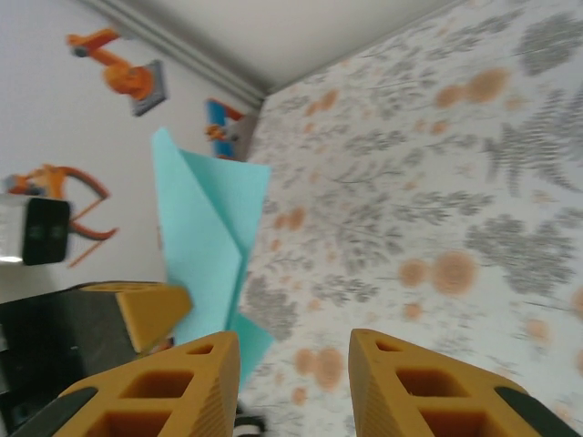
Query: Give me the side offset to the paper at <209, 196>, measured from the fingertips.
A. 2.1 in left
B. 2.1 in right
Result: A.
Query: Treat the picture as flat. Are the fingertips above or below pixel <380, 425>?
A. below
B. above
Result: B.
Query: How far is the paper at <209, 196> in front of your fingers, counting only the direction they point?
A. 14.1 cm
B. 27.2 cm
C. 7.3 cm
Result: A.
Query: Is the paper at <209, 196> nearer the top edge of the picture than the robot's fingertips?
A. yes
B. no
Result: A.
